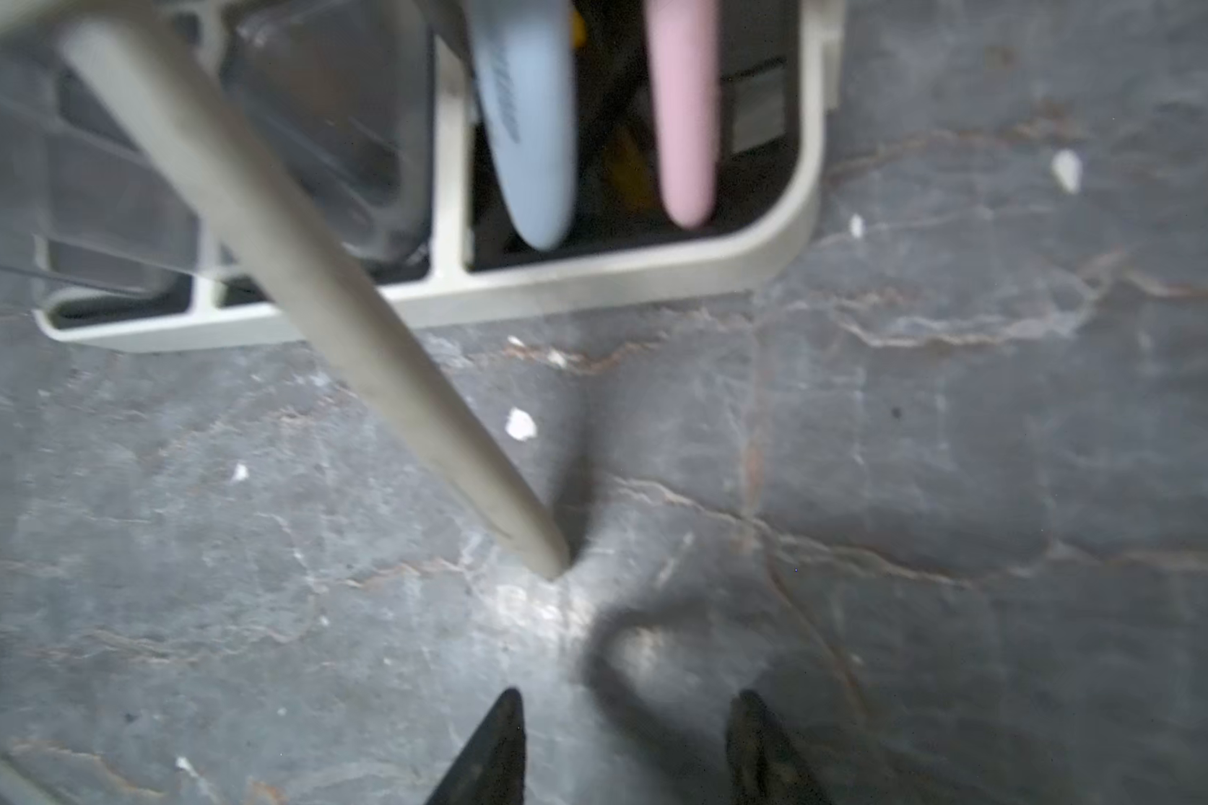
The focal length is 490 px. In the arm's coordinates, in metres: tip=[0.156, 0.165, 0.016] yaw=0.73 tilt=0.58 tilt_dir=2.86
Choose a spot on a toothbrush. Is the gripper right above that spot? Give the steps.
Toothbrush: at (518, 31)
Where the gripper would land: (651, 689)
Gap right in the image ≈ -0.006 m
Gap up in the image ≈ 0.101 m
Image right, in the arm's axes = (cos(yaw), sin(yaw)) = (cos(0.73), sin(0.73)) = (0.745, 0.667)
Image up, in the arm's axes = (-sin(yaw), cos(yaw)) = (-0.667, 0.745)
Move = gap right * image right + gap up * image up = -0.006 * (0.745, 0.667) + 0.101 * (-0.667, 0.745) = (-0.072, 0.071) m
Target = tip + move = (0.156, 0.165) + (-0.072, 0.071) = (0.084, 0.236) m
Distance to move = sqrt((-0.072)^2 + 0.071^2) = 0.101 m
Lined up (within 0.02 m)? 0.101 >= 0.02, so no
